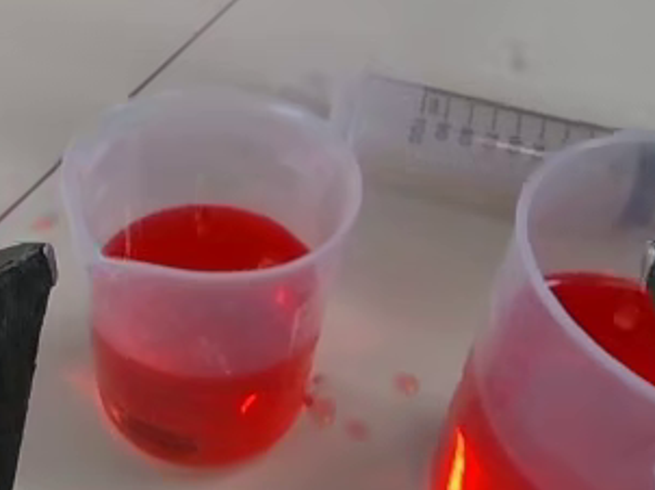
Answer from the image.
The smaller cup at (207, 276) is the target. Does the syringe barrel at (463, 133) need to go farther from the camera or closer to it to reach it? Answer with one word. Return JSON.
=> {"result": "closer"}
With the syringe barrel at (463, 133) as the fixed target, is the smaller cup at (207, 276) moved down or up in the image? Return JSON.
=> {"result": "up"}
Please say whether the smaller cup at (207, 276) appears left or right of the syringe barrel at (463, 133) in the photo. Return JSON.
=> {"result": "left"}
